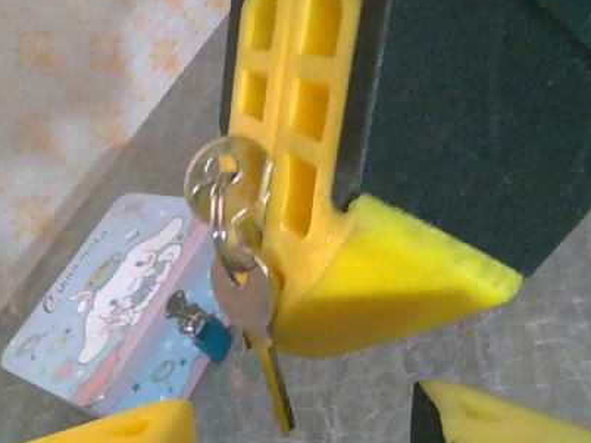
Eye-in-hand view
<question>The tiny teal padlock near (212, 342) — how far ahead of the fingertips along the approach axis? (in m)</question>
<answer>0.275m.</answer>
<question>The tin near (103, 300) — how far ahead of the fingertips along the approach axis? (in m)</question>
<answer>0.283m.</answer>
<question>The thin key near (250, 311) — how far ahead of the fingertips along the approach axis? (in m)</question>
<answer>0.005m.</answer>
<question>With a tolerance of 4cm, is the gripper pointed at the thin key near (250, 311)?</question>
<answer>Yes.</answer>
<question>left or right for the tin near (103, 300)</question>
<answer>Left.</answer>
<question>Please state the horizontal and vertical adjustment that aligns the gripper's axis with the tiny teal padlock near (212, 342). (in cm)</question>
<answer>6.7cm to the left, then 21.7cm down.</answer>
